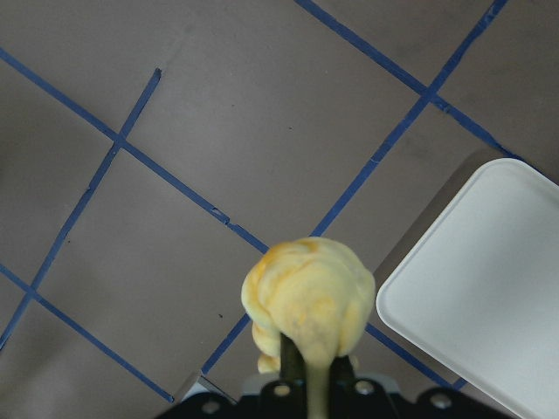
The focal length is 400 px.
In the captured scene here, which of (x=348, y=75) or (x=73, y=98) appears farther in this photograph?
(x=73, y=98)

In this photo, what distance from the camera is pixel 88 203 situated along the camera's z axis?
49.1cm

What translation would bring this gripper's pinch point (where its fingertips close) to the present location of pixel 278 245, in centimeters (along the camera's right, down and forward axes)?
(-1.4, -4.4, 0.6)

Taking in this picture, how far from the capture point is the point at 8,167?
1.634 ft

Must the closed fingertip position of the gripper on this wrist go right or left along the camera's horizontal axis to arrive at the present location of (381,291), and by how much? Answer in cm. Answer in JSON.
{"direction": "right", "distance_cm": 9.6}

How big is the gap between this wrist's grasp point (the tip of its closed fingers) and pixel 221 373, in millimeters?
394

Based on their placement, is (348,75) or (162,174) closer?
(348,75)

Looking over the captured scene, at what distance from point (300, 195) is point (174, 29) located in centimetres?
22.5

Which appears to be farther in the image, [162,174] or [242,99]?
[162,174]

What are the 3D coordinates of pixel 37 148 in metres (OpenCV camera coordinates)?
(-0.300, -0.070, 0.487)

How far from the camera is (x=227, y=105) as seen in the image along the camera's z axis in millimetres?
440

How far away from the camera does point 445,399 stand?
4.10 inches

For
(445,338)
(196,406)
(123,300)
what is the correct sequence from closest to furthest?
1. (196,406)
2. (445,338)
3. (123,300)

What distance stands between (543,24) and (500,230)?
20.4 cm

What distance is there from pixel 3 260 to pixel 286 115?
41.9 cm

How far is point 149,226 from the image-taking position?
1.590 ft

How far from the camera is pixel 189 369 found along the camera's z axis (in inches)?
20.38

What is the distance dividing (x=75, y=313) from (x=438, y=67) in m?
0.526

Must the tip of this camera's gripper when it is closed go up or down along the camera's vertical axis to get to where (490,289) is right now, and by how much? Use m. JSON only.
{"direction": "down", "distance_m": 0.029}

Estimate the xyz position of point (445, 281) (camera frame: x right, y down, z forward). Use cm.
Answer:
(17.6, 8.2, 44.2)

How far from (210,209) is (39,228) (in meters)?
0.229

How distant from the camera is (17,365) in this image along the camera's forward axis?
1.838 feet

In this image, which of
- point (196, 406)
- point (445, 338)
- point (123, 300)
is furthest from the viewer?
point (123, 300)

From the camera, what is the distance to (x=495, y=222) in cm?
42.1

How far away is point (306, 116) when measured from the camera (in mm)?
430

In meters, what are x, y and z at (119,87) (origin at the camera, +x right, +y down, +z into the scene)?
(-0.187, -0.135, 0.455)

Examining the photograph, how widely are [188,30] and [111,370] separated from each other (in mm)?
439
